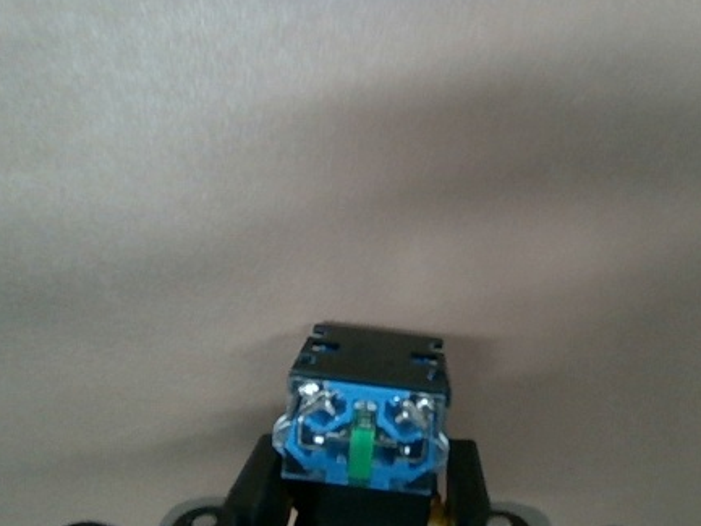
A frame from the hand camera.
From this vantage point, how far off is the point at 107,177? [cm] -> 15.4 cm
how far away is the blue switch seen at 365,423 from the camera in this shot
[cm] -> 12.9 cm
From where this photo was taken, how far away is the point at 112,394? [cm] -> 17.0 cm
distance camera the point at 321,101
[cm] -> 14.4 cm
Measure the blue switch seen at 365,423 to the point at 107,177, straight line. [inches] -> 3.3 in
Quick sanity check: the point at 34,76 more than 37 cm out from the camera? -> no
